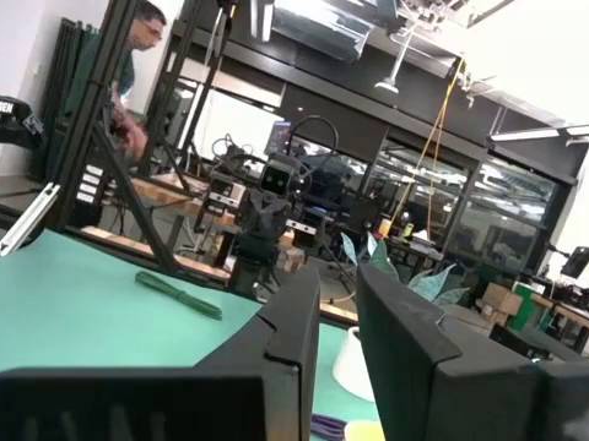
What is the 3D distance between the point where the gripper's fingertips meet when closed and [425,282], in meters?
0.53

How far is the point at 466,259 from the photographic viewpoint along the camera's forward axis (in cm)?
469.3

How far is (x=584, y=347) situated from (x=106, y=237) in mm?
4062

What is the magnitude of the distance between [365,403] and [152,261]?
0.46m

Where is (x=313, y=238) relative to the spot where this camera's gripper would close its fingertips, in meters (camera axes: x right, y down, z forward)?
(0.017, 0.010, 0.523)

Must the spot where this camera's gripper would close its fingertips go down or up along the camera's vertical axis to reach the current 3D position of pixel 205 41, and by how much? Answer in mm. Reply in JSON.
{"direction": "up", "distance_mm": 1606}

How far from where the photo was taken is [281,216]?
1.946ft

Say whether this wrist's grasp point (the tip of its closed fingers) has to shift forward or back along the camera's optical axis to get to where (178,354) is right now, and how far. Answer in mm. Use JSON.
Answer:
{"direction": "forward", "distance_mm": 404}

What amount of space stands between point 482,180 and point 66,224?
4.72 m

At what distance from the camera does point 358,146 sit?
14.226 feet

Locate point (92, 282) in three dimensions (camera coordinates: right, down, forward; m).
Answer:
(-0.312, 0.096, 0.627)

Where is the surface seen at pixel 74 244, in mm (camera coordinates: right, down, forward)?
(-406, 44, 746)

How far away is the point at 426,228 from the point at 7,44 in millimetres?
4299

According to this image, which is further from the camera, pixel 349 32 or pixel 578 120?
pixel 578 120

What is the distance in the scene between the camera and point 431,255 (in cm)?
418.0

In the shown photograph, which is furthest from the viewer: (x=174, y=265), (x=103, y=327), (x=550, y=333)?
(x=550, y=333)

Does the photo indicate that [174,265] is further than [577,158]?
No

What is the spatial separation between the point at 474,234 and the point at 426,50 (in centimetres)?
217.1

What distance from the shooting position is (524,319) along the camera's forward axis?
3604mm

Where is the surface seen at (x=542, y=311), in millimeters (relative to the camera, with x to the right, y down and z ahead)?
(2243, 824, 3492)

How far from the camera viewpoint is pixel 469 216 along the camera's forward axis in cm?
464.4

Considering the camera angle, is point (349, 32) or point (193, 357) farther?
point (349, 32)

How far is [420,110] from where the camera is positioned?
173.58 inches

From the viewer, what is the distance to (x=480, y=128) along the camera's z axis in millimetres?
4551

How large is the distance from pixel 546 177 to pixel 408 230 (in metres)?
2.02

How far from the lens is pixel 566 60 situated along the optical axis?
3.60 meters

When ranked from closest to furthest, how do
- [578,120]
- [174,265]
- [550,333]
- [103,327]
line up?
[103,327]
[174,265]
[550,333]
[578,120]
